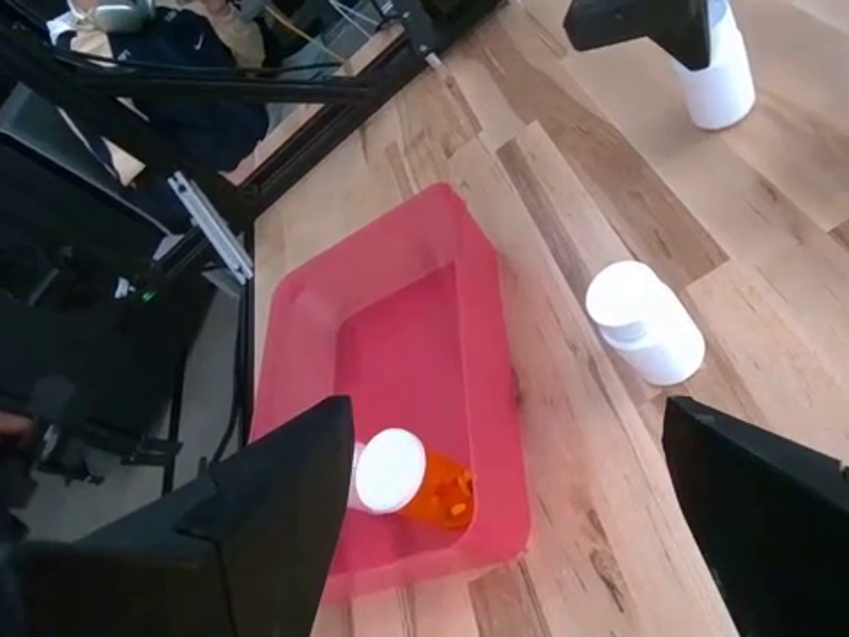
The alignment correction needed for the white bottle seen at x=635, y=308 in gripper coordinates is 2.7 inches right and 1.3 inches down.
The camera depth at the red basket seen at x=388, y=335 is 18.6 inches.
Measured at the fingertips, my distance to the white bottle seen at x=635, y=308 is 6.8 inches.
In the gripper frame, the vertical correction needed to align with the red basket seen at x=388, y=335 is 4.8 inches down.
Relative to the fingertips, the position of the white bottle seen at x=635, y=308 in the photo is higher.
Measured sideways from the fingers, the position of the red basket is 2.9 inches left.
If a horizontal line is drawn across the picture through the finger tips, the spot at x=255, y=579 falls below it.
